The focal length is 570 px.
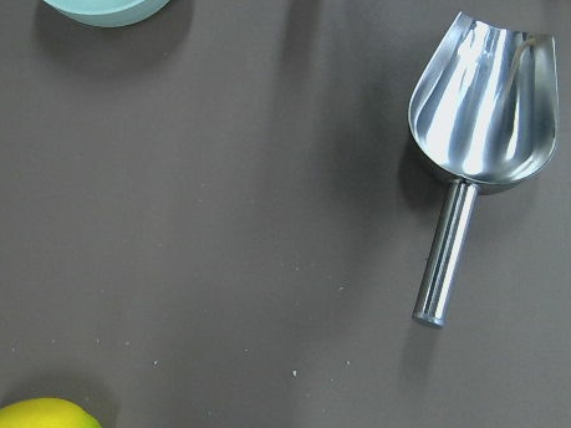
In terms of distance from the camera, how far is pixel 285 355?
0.403m

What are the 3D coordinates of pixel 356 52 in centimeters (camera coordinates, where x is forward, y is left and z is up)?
(44.8, -5.5, 12.6)

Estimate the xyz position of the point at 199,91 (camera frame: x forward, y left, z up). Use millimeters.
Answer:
(447, 68, 97)

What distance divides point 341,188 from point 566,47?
0.202 m

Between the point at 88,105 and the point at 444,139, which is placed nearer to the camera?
the point at 444,139

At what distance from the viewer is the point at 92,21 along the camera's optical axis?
0.427 metres

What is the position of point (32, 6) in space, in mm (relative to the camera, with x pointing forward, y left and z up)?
(471, 215, 176)

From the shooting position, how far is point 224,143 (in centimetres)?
43.7

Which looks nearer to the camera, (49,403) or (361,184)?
(49,403)

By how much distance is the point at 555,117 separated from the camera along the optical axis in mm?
391

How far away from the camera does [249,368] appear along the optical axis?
0.402 meters

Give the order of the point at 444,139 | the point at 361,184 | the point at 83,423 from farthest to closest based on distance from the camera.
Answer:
the point at 361,184 → the point at 444,139 → the point at 83,423

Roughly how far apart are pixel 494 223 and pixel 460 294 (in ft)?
0.184

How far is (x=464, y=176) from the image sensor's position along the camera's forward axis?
371 mm

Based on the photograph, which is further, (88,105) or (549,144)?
(88,105)

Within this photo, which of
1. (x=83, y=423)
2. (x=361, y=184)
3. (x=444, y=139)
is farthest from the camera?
(x=361, y=184)

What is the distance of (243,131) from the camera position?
17.28 inches

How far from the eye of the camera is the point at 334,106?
0.440 m

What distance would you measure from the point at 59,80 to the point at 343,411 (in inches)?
13.14

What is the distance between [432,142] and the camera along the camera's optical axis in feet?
1.295

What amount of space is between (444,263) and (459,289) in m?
0.058

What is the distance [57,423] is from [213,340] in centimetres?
11.2

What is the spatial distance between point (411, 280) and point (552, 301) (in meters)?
0.094
